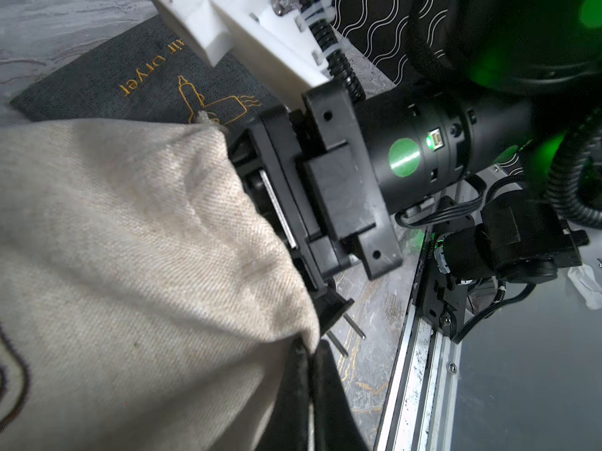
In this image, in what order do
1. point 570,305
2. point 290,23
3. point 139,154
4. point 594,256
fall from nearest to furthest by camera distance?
point 139,154, point 290,23, point 594,256, point 570,305

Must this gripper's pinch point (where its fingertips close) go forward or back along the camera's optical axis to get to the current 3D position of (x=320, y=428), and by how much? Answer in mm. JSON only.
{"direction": "back", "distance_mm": 35}

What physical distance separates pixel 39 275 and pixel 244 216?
3.16 inches

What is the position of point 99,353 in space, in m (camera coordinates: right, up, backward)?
(-0.075, -0.045, -0.101)

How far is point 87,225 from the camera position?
3.66 inches

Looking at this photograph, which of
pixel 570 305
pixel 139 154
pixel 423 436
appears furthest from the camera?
pixel 570 305

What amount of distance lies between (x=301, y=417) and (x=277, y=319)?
3.5 cm

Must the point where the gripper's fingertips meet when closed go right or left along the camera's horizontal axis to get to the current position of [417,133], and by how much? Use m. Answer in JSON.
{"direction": "right", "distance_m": 0.047}

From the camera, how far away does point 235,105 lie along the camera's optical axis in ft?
0.726

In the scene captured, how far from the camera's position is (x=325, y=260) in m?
0.107

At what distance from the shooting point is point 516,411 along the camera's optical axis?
0.322 metres

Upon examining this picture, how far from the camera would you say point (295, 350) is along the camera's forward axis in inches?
3.46

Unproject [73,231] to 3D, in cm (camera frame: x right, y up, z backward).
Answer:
(-7.9, -0.2, -9.2)

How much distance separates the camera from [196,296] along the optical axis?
0.093 metres

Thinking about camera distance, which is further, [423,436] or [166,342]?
[423,436]

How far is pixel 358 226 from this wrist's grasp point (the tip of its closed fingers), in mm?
49

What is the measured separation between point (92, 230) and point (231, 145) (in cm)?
5.6

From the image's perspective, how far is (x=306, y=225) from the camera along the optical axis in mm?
103

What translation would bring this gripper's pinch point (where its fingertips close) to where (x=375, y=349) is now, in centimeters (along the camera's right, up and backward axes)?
(7.7, -8.1, -18.2)

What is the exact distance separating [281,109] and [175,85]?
169mm

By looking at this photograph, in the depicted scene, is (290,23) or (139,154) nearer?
(139,154)

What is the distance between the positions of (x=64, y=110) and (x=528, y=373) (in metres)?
0.609

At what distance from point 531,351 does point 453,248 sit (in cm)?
21.1

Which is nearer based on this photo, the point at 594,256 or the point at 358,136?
the point at 358,136

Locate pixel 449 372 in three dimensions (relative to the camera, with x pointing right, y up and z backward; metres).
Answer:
(0.179, -0.165, -0.303)

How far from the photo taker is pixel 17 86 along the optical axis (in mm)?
227

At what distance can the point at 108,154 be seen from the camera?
0.316 ft
